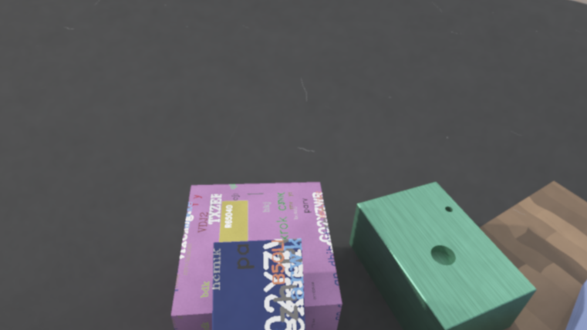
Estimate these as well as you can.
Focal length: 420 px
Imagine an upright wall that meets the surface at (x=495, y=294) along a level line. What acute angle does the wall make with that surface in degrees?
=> 90 degrees.
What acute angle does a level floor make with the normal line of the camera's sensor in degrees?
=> 40 degrees.
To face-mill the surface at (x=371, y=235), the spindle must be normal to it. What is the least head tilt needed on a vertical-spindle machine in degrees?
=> 90 degrees.
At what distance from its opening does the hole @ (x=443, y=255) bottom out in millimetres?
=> 6 millimeters.
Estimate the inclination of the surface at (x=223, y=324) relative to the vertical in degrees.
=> 57 degrees.
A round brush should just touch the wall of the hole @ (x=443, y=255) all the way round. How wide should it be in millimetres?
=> 15 millimeters.
